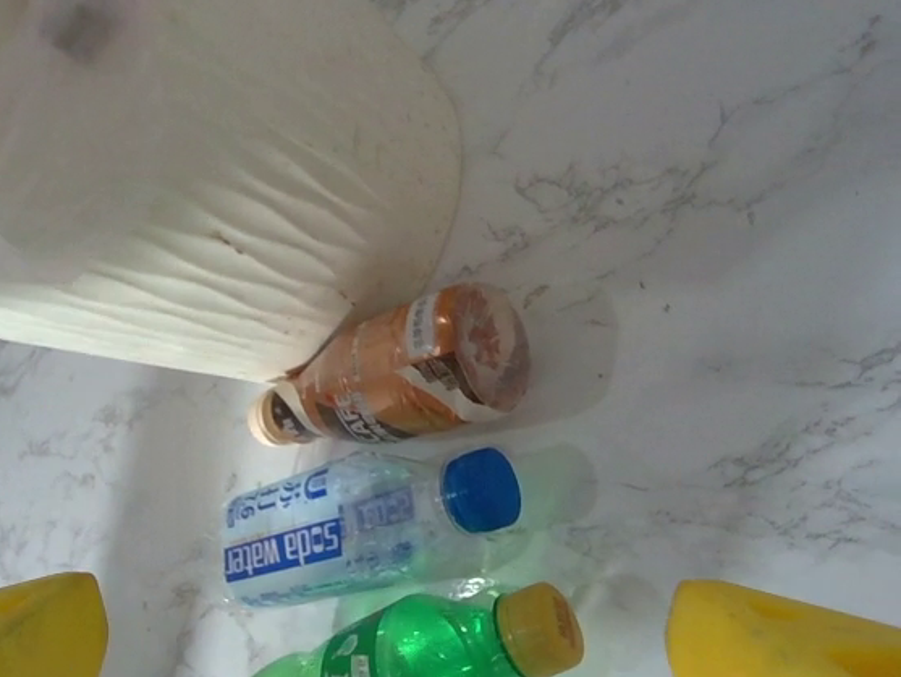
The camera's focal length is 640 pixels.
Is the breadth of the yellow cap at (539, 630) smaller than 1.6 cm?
no

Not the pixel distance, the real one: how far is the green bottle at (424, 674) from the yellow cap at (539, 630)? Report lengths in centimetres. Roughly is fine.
4

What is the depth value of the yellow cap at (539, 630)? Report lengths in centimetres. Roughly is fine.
22

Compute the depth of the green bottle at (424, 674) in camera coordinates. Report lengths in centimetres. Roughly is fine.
23

